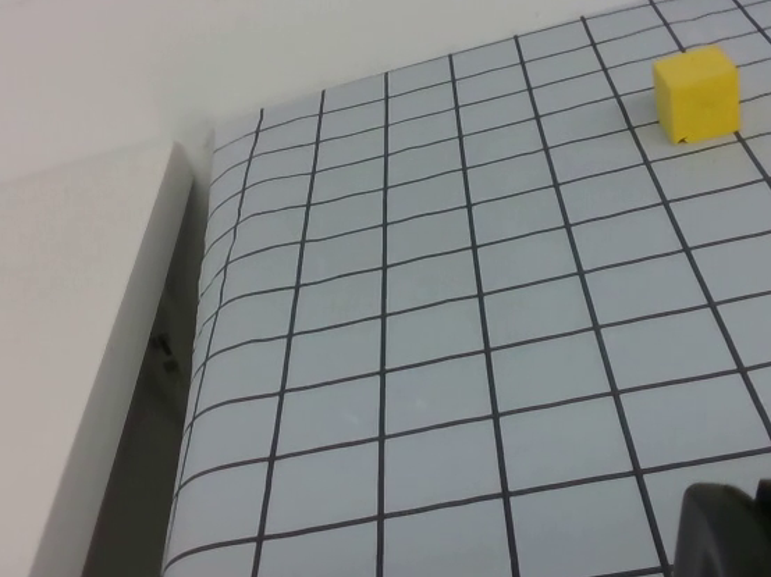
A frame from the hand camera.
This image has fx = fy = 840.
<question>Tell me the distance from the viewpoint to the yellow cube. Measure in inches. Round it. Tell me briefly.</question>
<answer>Maybe 17 inches.</answer>
